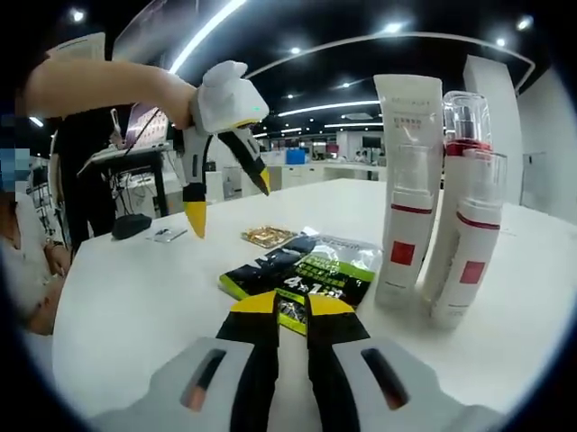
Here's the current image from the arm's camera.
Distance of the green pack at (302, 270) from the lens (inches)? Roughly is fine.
Approximately 7 in.

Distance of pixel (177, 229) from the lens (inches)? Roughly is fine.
The depth is 12 in.

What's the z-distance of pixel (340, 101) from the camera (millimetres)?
4237 mm or so.

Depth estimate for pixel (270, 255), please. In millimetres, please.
Its depth is about 215 mm.

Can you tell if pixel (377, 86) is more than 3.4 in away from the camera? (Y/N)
Y

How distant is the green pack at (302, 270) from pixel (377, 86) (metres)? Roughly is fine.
Approximately 0.18 m.

